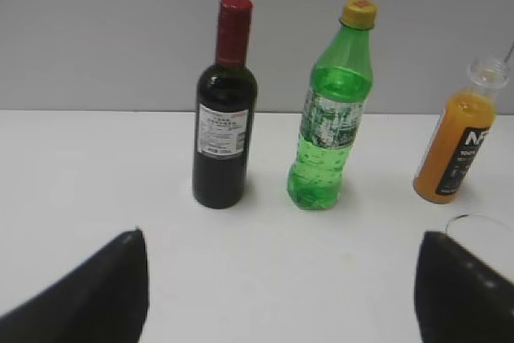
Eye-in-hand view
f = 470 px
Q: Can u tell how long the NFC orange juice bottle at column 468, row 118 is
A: 0.178 m
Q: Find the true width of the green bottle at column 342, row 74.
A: 0.055 m
